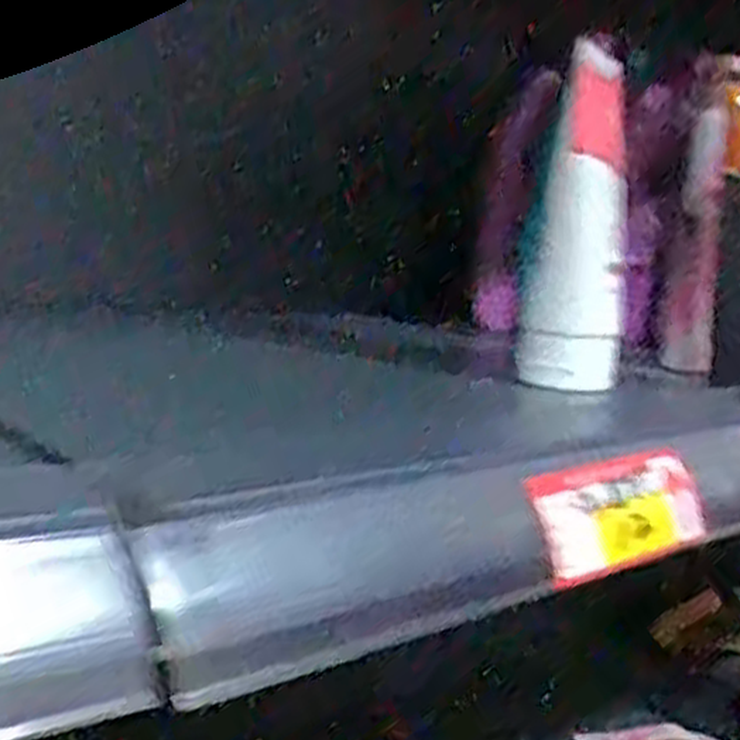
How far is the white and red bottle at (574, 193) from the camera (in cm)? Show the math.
Edge pixels: (592, 37), (565, 391)
True size ≈ 16.0 cm
Size in the image = √((592 − 565)² + (391 − 37)²) = 355 px
Focal length ≈ 1080 px
Distance from the camera = focal length × true size / size in the image = 1080 × 16.0 / 355 = 48.7 cm
